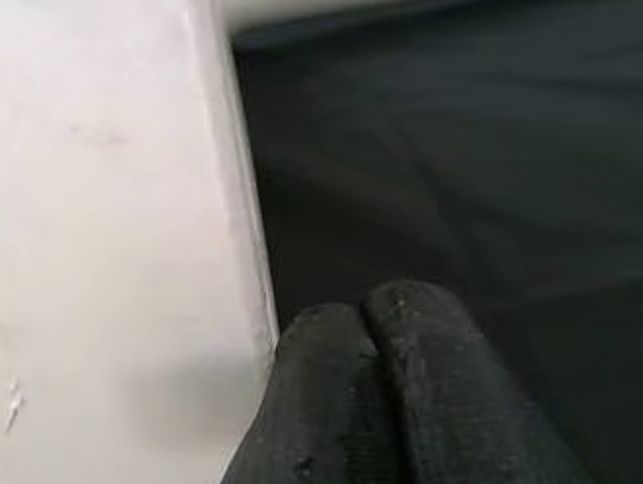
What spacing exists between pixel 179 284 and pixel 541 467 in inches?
1.82

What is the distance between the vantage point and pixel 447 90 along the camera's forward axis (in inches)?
17.76

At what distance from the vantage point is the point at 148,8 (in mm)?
80

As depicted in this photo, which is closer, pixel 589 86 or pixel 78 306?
pixel 78 306

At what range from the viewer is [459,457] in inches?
2.46

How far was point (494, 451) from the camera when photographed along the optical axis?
0.206ft

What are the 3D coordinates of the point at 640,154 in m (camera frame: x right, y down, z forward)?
(0.145, -0.040, 0.358)

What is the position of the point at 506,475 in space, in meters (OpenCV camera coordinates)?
(0.014, 0.018, 0.061)

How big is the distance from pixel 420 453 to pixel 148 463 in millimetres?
49

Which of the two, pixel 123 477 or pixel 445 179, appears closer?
pixel 123 477

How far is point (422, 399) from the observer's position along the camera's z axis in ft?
0.224

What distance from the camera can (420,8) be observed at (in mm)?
575

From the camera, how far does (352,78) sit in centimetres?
48.4

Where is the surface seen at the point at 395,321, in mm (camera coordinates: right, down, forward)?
(7, 8, 80)

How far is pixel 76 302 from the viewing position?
91 millimetres

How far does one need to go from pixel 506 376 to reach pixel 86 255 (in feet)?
0.156

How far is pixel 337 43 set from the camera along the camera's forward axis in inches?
21.12

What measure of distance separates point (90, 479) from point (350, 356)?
4.7 centimetres

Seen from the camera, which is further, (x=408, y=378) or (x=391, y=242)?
(x=391, y=242)

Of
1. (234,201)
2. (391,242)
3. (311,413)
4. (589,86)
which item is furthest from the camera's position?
(589,86)

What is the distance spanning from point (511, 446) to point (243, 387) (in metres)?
0.041

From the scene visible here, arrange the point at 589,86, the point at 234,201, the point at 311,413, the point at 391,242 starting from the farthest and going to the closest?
the point at 589,86 > the point at 391,242 > the point at 234,201 > the point at 311,413

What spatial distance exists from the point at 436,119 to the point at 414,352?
1.178 ft
